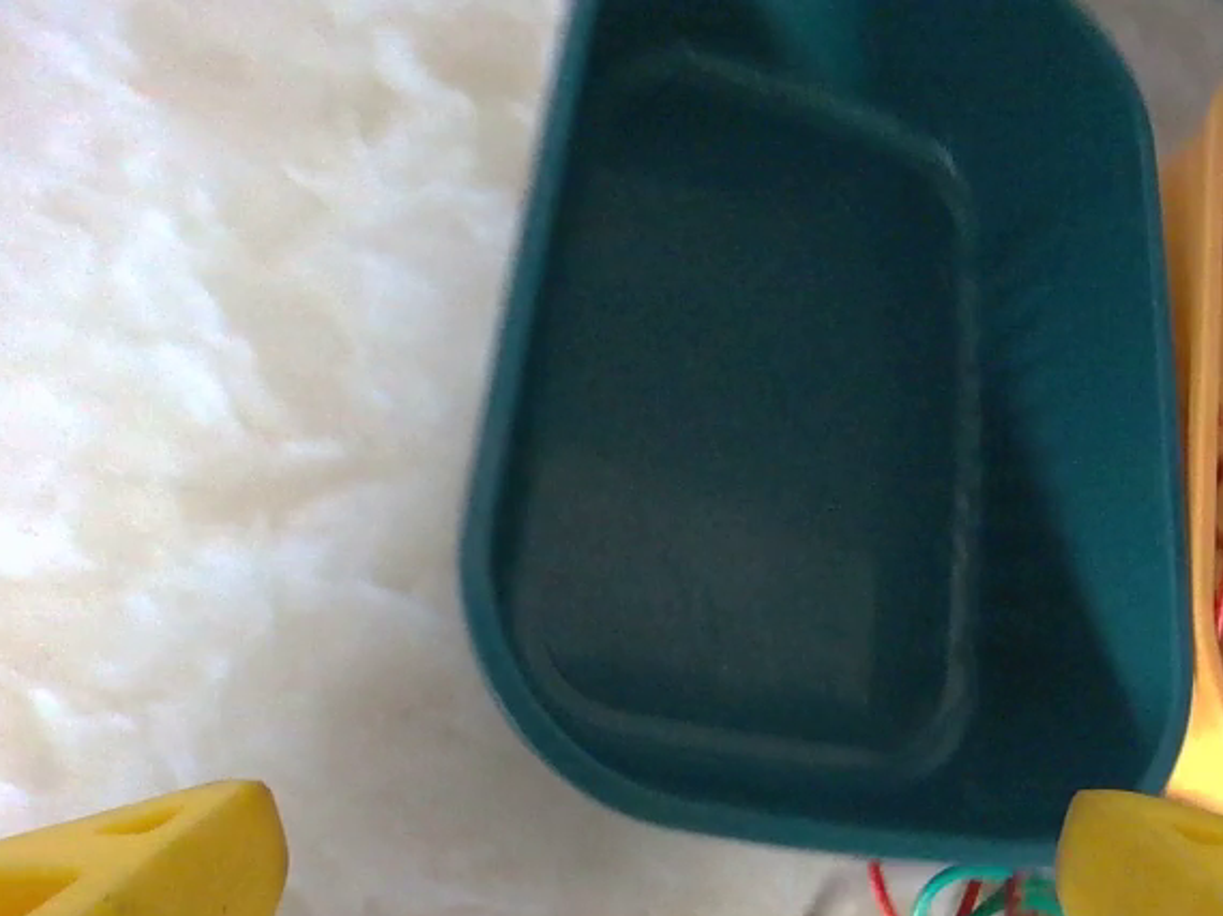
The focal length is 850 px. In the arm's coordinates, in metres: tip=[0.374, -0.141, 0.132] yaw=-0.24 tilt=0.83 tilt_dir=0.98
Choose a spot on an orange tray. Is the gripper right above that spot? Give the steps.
Orange tray: pixel (1202, 324)
Going straight down, the gripper lands at: (496, 811)
Error right in the picture ≈ 0.165 m
Error up in the picture ≈ 0.122 m
Picture right, in the arm's axes = (cos(yaw), sin(yaw)) = (cos(-0.24), sin(-0.24)) = (0.971, -0.238)
Picture up, in the arm's axes = (-sin(yaw), cos(yaw)) = (0.238, 0.971)
Move = error right × picture right + error up × picture up = 0.165 × (0.971, -0.238) + 0.122 × (0.238, 0.971) = (0.189, 0.079) m
Goal = tip + move = (0.374, -0.141) + (0.189, 0.079) = (0.563, -0.062) m
Distance to move = √(0.189² + 0.079²) = 0.205 m
Lined up (within 0.02 m)? 0.205 ≥ 0.02, so no
